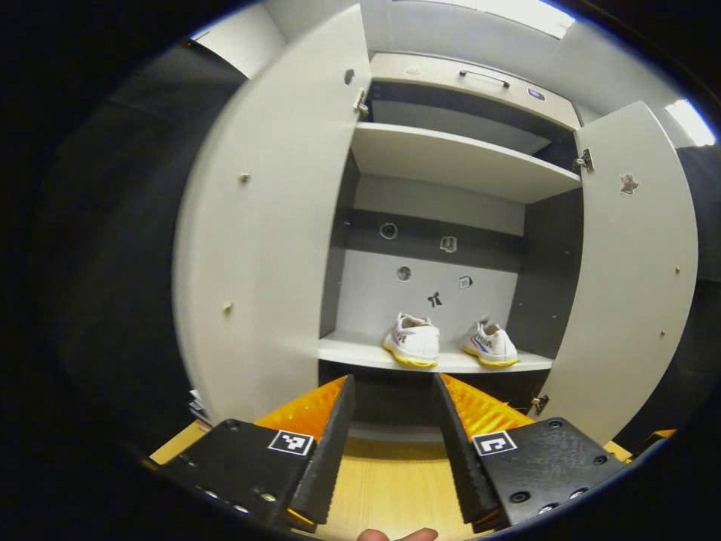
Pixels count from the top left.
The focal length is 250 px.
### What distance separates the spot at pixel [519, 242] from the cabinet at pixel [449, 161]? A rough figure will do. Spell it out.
three hundred fifty-eight millimetres

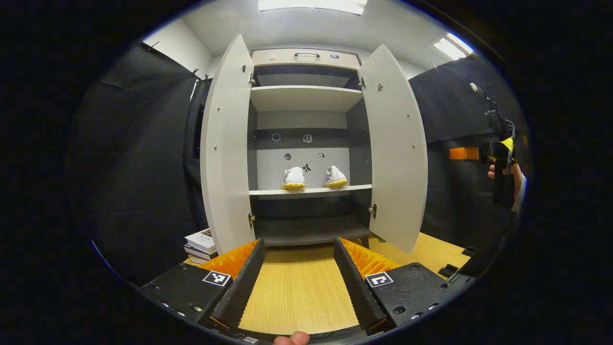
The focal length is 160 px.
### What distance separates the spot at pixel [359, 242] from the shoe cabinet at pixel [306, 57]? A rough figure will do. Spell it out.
one thousand twenty-one millimetres

